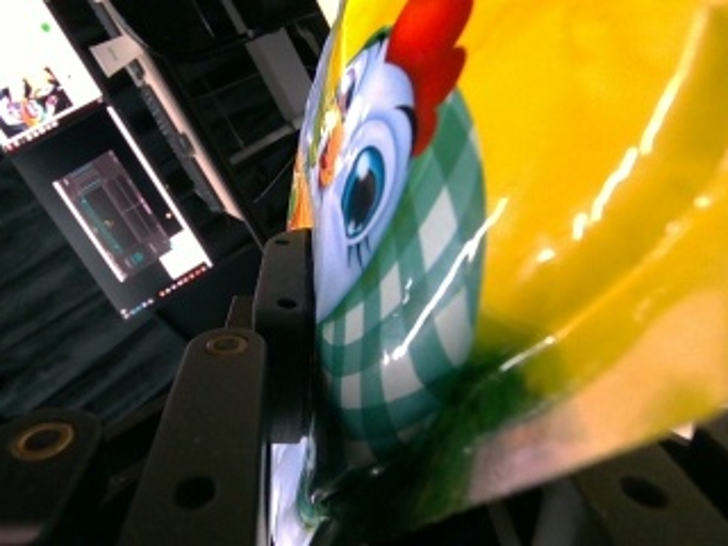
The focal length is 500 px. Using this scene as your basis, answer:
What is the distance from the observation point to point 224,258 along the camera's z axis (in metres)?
1.727

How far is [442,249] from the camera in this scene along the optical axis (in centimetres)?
6.4

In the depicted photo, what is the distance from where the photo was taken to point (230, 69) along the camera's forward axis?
6.128 feet

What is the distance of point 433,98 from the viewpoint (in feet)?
0.222

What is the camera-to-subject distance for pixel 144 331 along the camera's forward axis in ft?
7.110

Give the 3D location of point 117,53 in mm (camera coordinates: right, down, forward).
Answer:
(-611, -545, 1171)

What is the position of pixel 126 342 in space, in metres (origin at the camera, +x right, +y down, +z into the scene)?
(-1.075, 0.314, 2.149)

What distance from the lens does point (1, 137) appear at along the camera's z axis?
142.0cm

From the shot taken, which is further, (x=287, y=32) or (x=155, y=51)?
(x=287, y=32)

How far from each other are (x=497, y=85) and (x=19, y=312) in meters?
2.413

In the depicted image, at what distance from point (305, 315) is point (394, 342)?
2.9cm

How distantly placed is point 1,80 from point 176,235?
26.91 inches

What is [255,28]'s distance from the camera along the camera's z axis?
1.162 meters

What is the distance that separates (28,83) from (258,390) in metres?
1.779

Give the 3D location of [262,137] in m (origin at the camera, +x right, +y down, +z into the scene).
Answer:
(-0.338, -0.451, 1.624)

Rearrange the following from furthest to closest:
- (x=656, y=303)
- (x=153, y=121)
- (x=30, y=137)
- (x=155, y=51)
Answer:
(x=153, y=121) > (x=30, y=137) > (x=155, y=51) > (x=656, y=303)

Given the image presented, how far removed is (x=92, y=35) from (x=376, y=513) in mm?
1893

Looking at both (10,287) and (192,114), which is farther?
(10,287)

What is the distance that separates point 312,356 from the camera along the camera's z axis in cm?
9.5

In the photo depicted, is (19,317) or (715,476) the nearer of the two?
(715,476)

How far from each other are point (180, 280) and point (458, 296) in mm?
1758

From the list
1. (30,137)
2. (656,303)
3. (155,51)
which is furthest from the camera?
(30,137)

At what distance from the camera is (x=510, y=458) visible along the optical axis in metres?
0.057
